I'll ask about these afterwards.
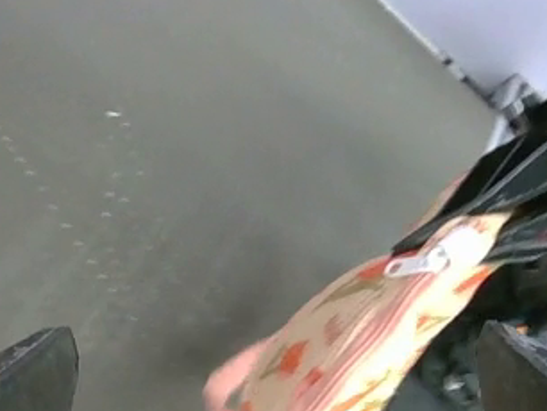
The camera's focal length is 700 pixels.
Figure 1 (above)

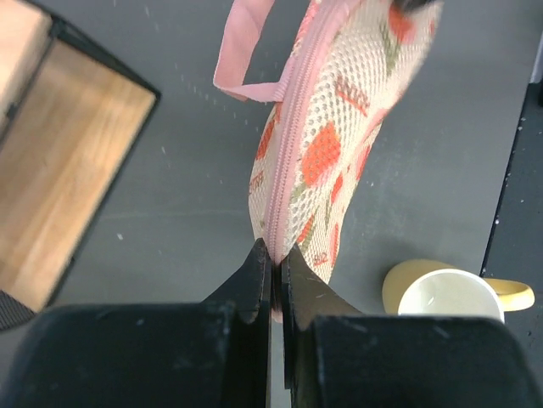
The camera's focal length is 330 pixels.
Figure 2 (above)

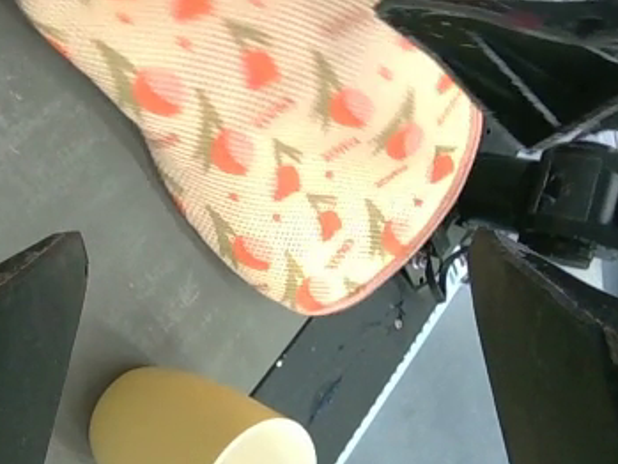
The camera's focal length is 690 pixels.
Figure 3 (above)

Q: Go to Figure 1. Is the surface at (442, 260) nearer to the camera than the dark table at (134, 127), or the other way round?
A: surface at (442, 260)
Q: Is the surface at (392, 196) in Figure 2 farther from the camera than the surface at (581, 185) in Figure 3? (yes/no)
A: no
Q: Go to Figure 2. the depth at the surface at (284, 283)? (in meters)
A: 0.093
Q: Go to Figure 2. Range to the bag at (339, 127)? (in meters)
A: 0.114
